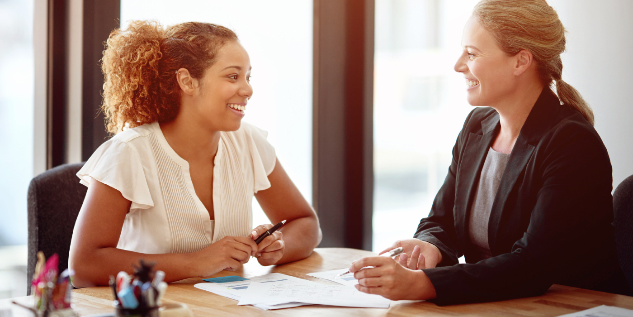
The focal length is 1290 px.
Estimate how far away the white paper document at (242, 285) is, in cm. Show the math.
Opposite edges: (207, 291), (316, 282)
True size: about 19.6 cm
Size in pixels = sqrt((316 - 207)^2 + (291 - 282)^2) = 109 px
Depth = focal length * true size / size in pixels = 1290 * 19.6 / 109 = 232.0 cm
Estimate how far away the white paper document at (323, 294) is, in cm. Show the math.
Opposite edges: (241, 295), (389, 300)
True size: about 25.9 cm
Size in pixels = sqrt((389 - 241)^2 + (300 - 295)^2) = 148 px
Depth = focal length * true size / size in pixels = 1290 * 25.9 / 148 = 225.8 cm
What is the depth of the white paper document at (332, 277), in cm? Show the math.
Opposite edges: (308, 273), (353, 285)
True size: about 8.7 cm
Size in pixels = sqrt((353 - 308)^2 + (285 - 273)^2) = 47 px
Depth = focal length * true size / size in pixels = 1290 * 8.7 / 47 = 238.8 cm
